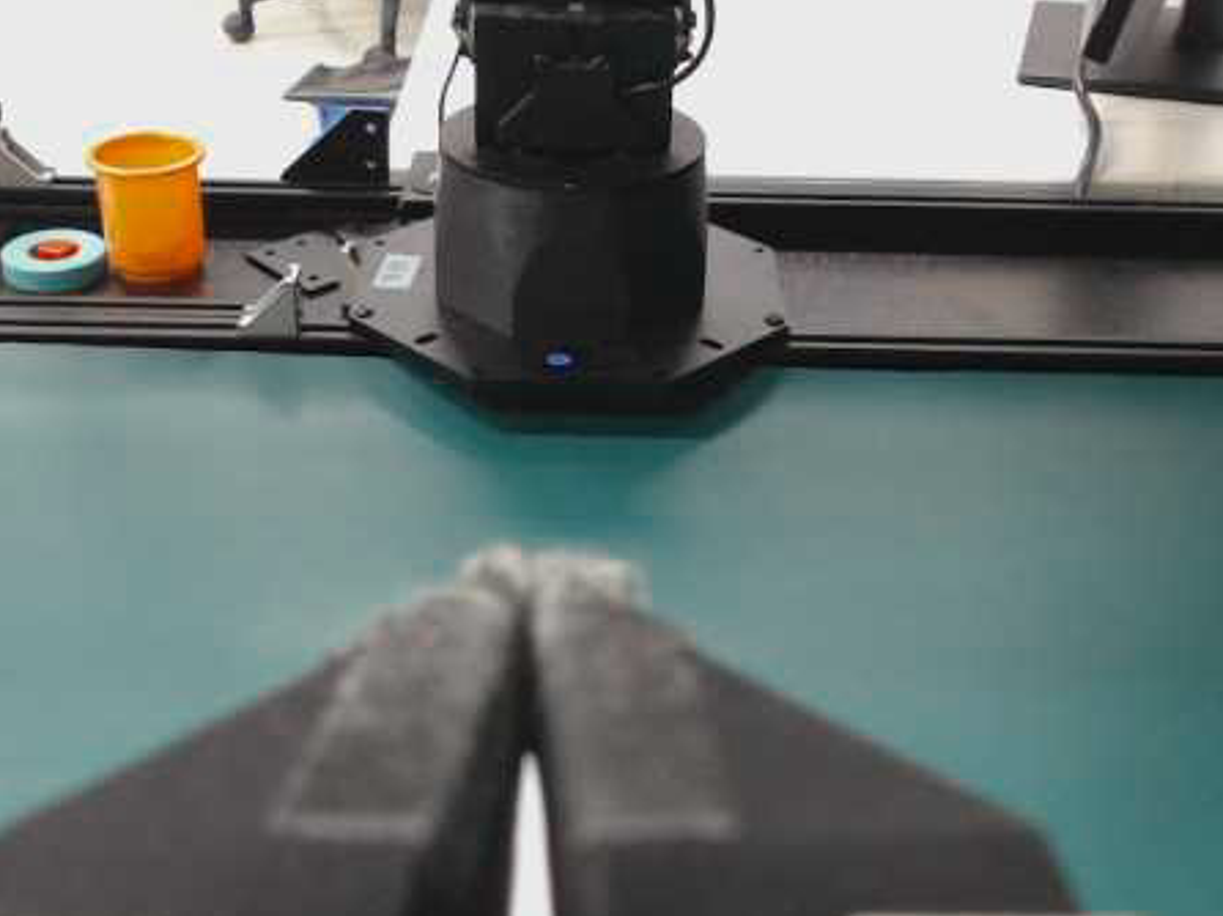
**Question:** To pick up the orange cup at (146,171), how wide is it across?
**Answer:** approximately 49 mm

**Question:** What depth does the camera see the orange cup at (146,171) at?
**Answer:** approximately 852 mm

